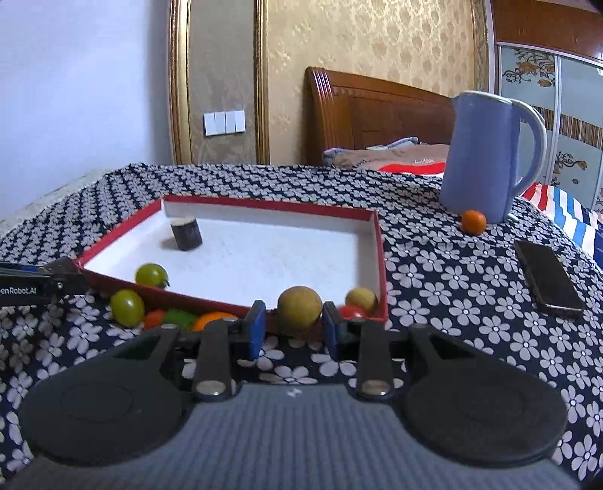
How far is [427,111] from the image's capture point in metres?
1.628

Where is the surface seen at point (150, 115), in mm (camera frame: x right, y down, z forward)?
(-582, -504, 970)

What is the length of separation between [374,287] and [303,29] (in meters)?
1.349

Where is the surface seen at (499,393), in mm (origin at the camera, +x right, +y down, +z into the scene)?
(47, 35, 44)

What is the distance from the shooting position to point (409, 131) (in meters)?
1.556

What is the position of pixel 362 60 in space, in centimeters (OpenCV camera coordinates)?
(39.4, -101.2, 132.8)

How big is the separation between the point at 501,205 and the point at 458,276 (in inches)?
10.03

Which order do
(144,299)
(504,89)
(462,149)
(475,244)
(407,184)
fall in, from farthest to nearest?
(504,89) → (407,184) → (462,149) → (475,244) → (144,299)

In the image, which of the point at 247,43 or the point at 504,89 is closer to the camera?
the point at 247,43

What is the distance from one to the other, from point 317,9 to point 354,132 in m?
0.702

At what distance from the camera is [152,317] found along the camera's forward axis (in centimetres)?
20.7

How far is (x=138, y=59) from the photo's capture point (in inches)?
32.96

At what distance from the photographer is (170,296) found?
0.217 meters

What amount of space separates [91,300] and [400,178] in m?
0.649

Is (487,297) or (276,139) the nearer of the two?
(487,297)

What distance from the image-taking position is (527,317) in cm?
21.2

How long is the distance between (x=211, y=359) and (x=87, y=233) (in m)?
0.458

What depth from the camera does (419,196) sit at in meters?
0.523

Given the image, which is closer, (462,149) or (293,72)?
(462,149)

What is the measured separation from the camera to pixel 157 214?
0.395 metres

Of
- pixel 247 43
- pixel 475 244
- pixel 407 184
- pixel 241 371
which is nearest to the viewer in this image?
pixel 241 371

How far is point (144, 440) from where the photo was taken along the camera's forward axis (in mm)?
36

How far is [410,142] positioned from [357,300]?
1.572 m
